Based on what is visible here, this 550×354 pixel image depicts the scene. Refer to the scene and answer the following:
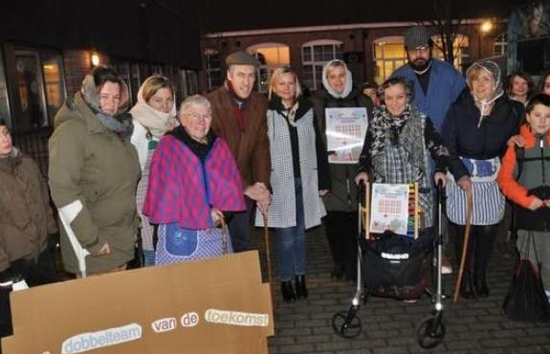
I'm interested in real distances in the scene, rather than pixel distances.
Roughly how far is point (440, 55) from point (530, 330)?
20285 mm

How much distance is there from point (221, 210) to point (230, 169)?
307 millimetres

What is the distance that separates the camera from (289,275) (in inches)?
190

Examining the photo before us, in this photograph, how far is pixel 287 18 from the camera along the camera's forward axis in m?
32.4

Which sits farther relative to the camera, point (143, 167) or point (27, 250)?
point (143, 167)

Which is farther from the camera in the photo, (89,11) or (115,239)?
(89,11)

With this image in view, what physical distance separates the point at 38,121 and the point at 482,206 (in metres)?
7.59

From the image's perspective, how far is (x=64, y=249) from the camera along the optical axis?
11.2 feet

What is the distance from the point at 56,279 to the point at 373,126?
113 inches

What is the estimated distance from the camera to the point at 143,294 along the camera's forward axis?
3135 mm

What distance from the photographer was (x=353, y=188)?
4882 millimetres

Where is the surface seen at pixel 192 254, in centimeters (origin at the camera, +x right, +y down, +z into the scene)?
(-58, 55, 351)

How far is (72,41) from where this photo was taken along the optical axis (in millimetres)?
9941

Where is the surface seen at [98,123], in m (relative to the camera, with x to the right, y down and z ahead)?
(-1.19, -0.36, 3.33)

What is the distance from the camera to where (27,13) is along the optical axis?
27.0ft

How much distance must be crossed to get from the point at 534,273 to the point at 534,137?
3.63 feet

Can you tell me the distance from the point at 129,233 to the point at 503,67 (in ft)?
55.1

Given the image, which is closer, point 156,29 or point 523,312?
point 523,312

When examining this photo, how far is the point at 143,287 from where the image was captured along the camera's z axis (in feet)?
10.3

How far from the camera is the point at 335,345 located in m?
3.96

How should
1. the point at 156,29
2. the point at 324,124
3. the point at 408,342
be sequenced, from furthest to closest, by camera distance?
the point at 156,29, the point at 324,124, the point at 408,342

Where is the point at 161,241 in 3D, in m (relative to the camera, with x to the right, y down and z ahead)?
(-0.81, 0.46, 3.52)

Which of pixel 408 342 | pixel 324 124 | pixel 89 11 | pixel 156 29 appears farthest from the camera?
pixel 156 29
